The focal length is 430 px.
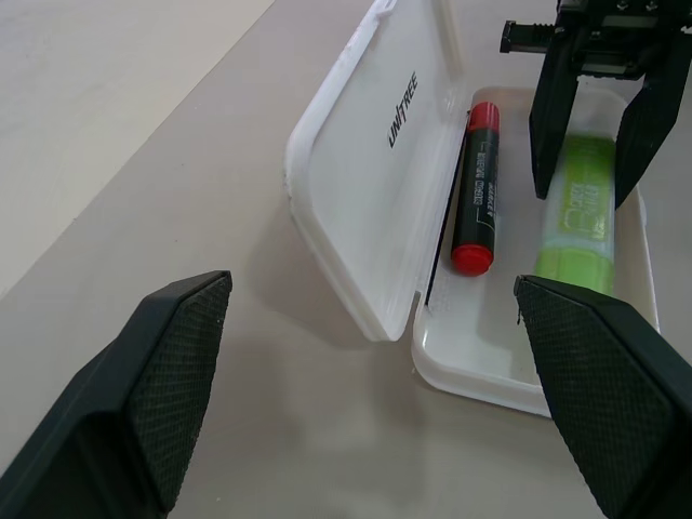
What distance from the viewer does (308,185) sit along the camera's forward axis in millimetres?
104

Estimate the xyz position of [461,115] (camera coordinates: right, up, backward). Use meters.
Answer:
(0.060, 0.076, -0.222)

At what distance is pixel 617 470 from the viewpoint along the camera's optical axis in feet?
0.21

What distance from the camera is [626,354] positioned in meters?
0.06

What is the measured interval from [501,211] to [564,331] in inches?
5.29

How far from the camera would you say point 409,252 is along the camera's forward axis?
0.16m

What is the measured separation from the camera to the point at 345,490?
0.14 meters

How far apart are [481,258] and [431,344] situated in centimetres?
4.0

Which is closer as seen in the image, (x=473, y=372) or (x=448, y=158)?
(x=473, y=372)

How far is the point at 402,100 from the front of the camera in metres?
0.16

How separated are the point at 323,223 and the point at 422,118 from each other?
9.4cm

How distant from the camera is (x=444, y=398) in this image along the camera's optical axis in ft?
0.51

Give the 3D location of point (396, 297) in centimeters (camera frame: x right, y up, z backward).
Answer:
(1.7, -1.3, -14.9)

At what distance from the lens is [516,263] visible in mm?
187

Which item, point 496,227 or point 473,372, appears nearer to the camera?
point 473,372

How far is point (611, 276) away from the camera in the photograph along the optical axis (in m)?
0.15

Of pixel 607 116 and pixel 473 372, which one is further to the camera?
pixel 607 116

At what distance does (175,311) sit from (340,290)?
6.4 centimetres

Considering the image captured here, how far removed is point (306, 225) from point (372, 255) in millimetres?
34

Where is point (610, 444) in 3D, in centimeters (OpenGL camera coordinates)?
(4.2, -2.9, -6.7)

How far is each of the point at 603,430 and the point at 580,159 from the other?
146 mm
